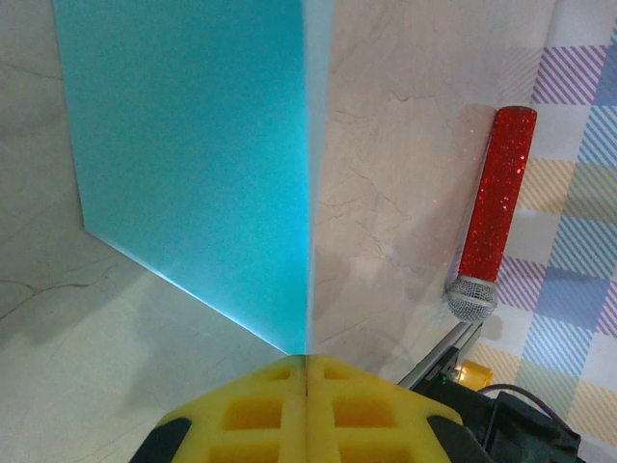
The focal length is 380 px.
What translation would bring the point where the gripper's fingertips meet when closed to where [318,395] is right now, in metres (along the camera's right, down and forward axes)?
(0.002, -0.005, -0.023)

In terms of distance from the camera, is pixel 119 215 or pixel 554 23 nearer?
pixel 119 215

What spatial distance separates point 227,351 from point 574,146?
672 mm

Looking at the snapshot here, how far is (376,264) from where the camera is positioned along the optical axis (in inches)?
9.78

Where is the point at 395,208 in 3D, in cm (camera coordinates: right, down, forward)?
(6.1, -1.6, 25.1)

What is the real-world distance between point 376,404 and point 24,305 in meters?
0.084

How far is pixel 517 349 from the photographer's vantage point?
67.6cm

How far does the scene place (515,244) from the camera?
66.3 cm

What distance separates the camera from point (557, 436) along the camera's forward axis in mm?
351

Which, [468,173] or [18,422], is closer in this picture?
[18,422]

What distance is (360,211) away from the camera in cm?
21.3

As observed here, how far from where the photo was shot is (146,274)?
113mm

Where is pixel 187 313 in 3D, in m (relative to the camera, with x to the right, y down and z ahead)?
(-0.040, 0.028, 0.130)

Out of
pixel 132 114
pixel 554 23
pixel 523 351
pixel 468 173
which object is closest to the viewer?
pixel 132 114

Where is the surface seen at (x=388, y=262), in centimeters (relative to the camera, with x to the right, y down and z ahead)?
(6.0, 2.1, 26.5)

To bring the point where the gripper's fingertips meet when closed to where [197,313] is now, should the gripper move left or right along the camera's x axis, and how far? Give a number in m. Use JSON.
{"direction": "left", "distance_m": 0.038}

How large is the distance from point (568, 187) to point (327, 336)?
0.587m

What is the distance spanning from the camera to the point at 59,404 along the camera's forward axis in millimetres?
102

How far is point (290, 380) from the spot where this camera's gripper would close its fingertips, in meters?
0.017

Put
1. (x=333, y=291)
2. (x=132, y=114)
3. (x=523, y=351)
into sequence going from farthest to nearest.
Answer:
(x=523, y=351)
(x=333, y=291)
(x=132, y=114)

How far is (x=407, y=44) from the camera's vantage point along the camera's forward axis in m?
0.210

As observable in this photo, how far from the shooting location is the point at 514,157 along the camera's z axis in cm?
38.7

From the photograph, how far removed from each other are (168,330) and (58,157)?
0.064 meters

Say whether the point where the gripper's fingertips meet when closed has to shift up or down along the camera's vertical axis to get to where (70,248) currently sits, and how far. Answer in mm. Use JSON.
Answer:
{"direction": "up", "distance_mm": 31}

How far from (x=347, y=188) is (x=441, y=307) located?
27.9 cm

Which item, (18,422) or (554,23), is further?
(554,23)

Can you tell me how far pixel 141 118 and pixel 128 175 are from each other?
0.56 inches
